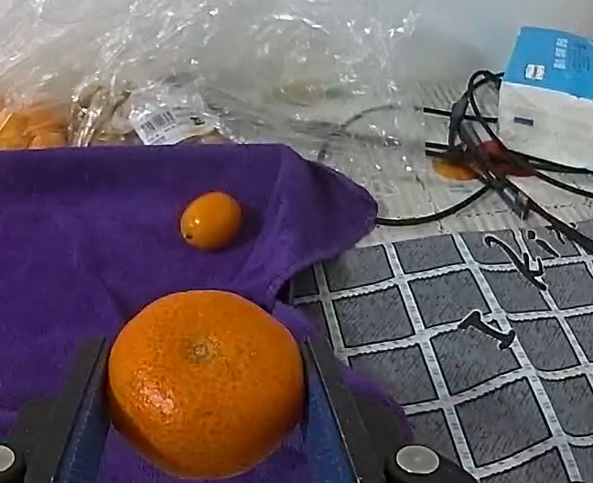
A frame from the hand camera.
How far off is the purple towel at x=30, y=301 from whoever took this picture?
Roughly 288 millimetres.
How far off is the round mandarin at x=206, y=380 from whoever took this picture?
Roughly 99 millimetres.
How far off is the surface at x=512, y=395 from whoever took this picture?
Roughly 240 millimetres.
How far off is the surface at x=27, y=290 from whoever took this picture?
Roughly 295 millimetres.
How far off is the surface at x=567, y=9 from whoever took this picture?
Roughly 487 millimetres.
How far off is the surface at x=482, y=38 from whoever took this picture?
Roughly 497 millimetres.
